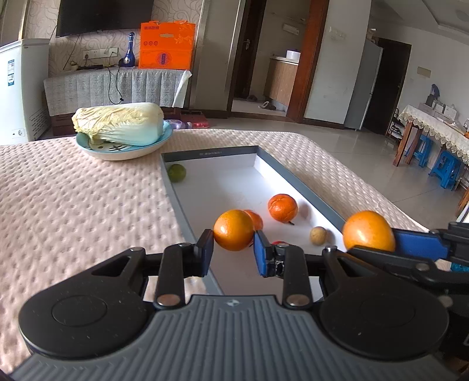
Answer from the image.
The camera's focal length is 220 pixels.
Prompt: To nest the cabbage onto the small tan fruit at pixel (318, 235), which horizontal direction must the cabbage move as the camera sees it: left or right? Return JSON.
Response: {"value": "right"}

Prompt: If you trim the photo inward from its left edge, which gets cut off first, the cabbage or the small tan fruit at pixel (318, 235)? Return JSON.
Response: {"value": "the cabbage"}

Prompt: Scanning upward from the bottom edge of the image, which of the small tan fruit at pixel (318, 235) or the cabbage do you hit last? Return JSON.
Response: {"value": "the cabbage"}

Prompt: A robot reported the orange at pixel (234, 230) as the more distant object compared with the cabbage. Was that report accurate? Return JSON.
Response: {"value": "no"}

